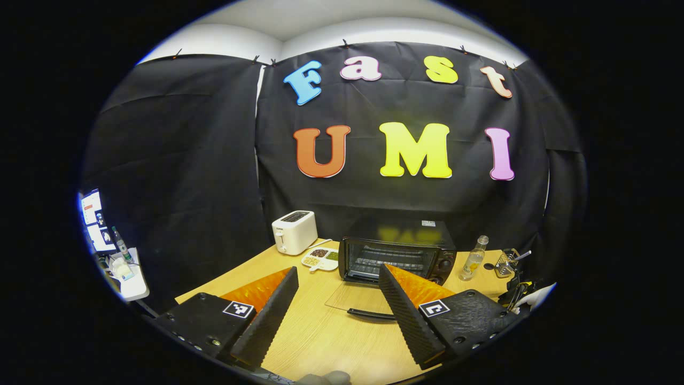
Along the viewing direction, how far away is point (364,183)? I need it in centimeters.
Answer: 79.1 centimetres
How far is point (349,253) away from point (312,174)? I need it in centimeters.
Answer: 52.0 centimetres
Point (355,256) and point (263,255): which of them is farther from the lens?
Answer: point (263,255)
Is point (349,253) more in the foreground than point (361,164)?
Answer: yes
Point (317,229) is how far from the camera? I need it in centimeters.
Answer: 89.3 centimetres
Say whether point (312,174) is located less than 40 centimetres from the camera that shot this.
Answer: no
